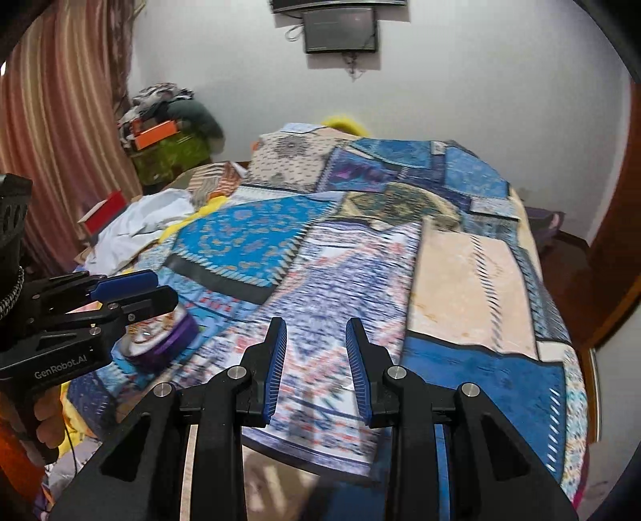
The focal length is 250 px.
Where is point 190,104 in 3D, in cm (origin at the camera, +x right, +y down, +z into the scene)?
(-80.4, -106.1, 123.5)

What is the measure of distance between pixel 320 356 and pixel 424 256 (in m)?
0.18

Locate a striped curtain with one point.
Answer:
(52, 140)

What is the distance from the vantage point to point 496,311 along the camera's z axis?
21.2 centimetres

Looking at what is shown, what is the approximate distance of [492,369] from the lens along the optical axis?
0.538 feet

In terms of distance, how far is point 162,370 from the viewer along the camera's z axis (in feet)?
0.72

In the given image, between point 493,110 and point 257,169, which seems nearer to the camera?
point 257,169

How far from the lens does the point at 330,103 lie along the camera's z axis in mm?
1237

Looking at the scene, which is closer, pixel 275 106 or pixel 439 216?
pixel 439 216

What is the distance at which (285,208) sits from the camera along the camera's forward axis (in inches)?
18.24

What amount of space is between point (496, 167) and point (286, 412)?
1667 millimetres

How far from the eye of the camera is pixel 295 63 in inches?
43.15

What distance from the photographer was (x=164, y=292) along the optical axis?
0.14 m

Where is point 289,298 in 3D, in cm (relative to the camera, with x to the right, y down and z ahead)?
(-2.2, 3.2, 23.5)

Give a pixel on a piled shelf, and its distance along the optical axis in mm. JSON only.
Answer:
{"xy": [168, 132], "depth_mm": 1205}

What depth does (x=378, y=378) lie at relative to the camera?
0.248ft

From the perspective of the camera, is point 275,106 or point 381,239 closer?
point 381,239

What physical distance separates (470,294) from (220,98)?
6.010 feet

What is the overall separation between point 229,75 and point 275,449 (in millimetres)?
1840
